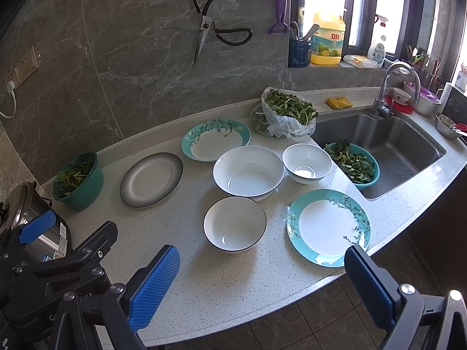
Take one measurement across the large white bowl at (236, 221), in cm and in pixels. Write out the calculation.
Actual size ≈ 11.0 cm
Edge pixels: (211, 206), (258, 241)
Size in the image = √((258 - 211)² + (241 - 206)²) = 59 px
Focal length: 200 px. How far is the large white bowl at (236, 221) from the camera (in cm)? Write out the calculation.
Depth = focal length · actual size / size in the image = 200 · 11.0 / 59 = 37.3 cm
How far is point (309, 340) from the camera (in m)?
0.89
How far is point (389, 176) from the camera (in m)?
0.79
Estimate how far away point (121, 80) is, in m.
0.39
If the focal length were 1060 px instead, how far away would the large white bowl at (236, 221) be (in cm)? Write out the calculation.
Depth = focal length · actual size / size in the image = 1060 · 11.0 / 59 = 197.6 cm
